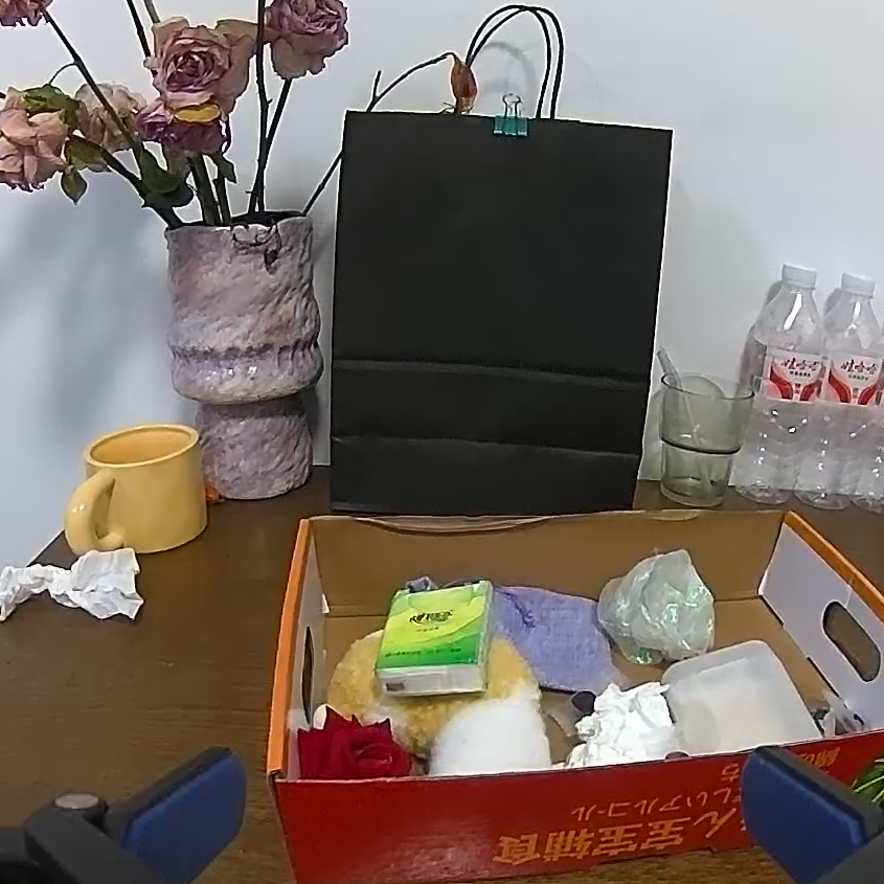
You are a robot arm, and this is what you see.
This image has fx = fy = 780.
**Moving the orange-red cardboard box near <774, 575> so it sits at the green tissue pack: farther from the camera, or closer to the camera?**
Closer.

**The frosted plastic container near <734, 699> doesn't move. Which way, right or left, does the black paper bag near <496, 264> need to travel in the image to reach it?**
Right.

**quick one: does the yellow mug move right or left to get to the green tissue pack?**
Right.

